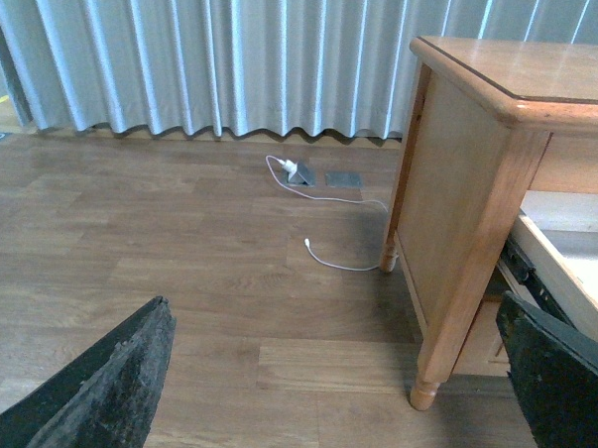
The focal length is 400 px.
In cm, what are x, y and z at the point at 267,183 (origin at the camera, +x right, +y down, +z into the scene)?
(-11.0, -13.8, 136.6)

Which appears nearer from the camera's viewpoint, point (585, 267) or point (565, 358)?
point (565, 358)

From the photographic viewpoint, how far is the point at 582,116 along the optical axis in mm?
354

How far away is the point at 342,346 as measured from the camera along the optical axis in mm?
781

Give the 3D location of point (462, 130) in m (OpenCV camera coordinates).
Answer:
(0.206, -0.118, 0.503)

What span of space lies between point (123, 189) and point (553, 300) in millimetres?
1236

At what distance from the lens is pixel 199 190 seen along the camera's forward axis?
4.266ft

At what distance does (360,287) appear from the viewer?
93.4cm

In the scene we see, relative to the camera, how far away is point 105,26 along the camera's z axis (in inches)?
56.50

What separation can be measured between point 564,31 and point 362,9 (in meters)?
0.743

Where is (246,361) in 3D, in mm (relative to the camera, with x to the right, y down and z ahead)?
(-100, 260, 741)

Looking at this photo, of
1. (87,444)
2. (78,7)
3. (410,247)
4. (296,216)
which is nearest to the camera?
(87,444)

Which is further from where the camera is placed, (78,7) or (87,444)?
(78,7)

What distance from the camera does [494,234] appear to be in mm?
442

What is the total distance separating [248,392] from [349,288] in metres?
0.353

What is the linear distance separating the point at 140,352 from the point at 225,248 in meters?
0.975

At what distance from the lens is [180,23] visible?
142.9 centimetres

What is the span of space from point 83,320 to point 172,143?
3.224 ft

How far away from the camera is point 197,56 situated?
150.0cm

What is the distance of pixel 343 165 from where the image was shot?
1.538 meters

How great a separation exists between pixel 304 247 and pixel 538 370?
3.225ft

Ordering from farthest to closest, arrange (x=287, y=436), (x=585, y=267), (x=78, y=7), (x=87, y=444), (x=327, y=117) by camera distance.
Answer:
(x=327, y=117), (x=78, y=7), (x=287, y=436), (x=585, y=267), (x=87, y=444)

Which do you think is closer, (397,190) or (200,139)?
(397,190)
